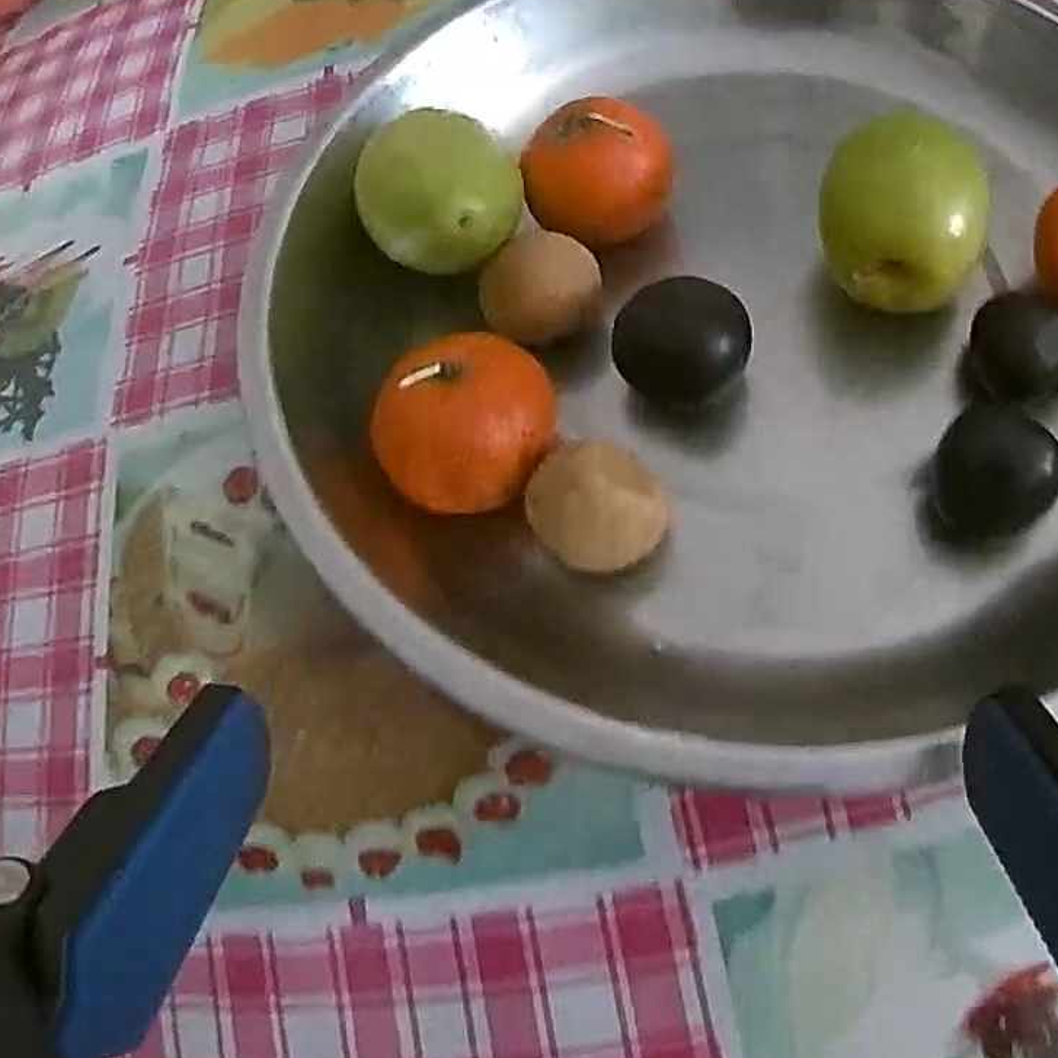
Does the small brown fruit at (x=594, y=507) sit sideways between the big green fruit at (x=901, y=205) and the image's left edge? Yes
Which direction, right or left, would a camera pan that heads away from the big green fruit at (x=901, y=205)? Left
